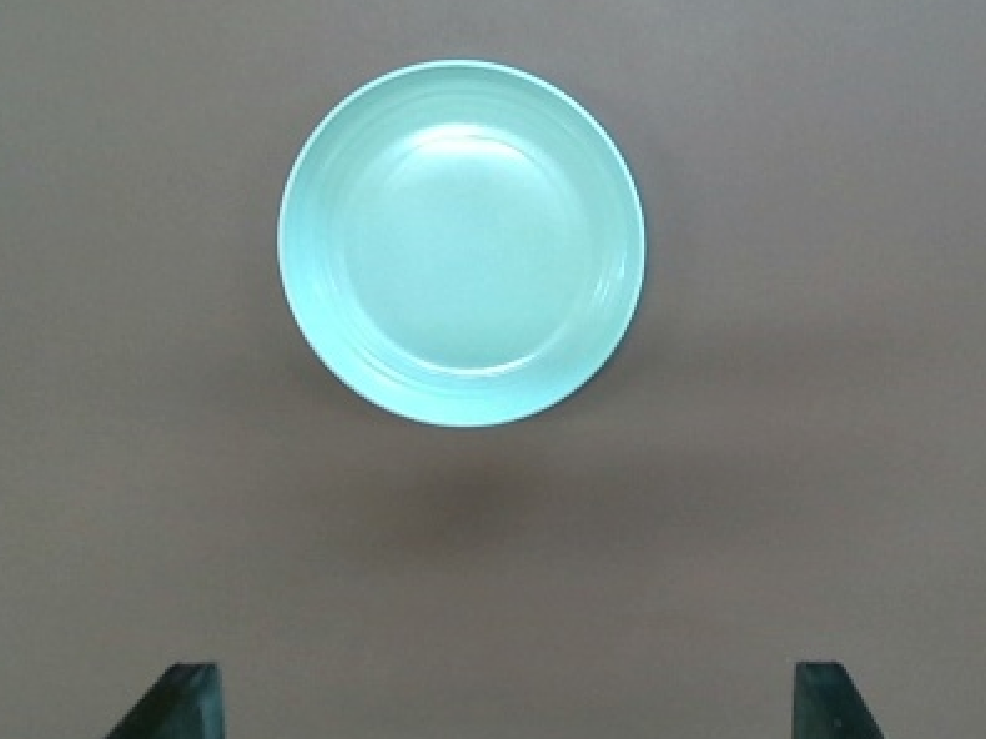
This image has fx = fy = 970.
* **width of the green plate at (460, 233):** 19.6 cm
